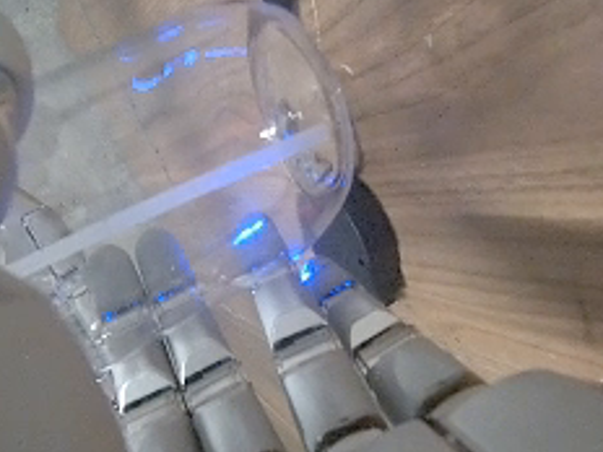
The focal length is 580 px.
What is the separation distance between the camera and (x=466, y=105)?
0.663 feet

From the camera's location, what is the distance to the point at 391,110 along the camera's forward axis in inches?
9.36

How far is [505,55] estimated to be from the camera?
0.180 m

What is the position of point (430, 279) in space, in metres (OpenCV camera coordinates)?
(0.057, 0.024, 0.269)

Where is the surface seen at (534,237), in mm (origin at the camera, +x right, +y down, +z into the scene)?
(75, 5, 201)

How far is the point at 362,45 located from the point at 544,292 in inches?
4.19

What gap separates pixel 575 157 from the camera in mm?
174

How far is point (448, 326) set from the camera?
0.272 metres

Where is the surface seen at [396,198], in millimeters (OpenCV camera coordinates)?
(40, -9, 263)

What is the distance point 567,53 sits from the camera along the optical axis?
163 millimetres

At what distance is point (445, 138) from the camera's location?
0.217 metres

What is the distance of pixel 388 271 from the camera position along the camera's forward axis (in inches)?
11.11

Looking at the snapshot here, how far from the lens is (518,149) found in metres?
0.190

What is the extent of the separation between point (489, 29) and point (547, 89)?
0.075 ft
